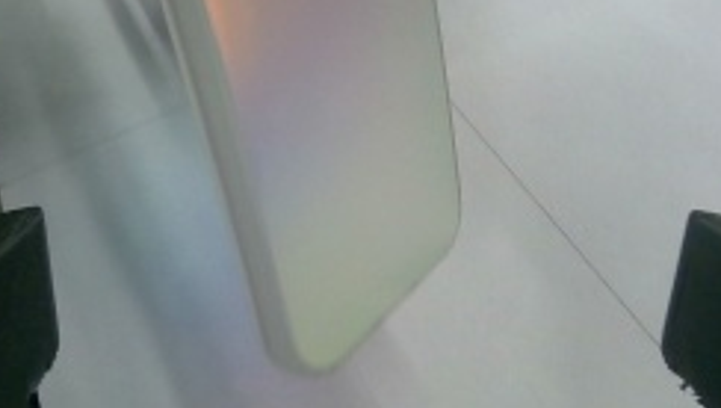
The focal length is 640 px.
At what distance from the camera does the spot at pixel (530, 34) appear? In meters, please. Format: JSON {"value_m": 0.309}
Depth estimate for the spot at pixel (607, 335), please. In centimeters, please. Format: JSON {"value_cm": 22.5}
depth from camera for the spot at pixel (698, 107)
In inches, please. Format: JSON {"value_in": 10.9}
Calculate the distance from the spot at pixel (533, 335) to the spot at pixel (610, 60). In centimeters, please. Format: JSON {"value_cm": 13.9}
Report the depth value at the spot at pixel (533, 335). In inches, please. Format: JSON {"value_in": 8.9}
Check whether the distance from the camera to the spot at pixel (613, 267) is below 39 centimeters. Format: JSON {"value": true}
